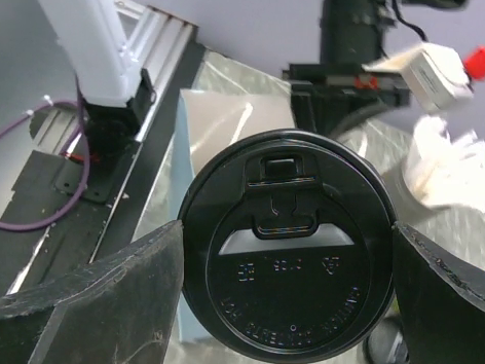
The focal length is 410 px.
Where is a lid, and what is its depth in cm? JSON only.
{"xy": [287, 215], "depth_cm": 14.6}
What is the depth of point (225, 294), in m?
0.147
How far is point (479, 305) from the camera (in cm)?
7.5
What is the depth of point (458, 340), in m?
0.082
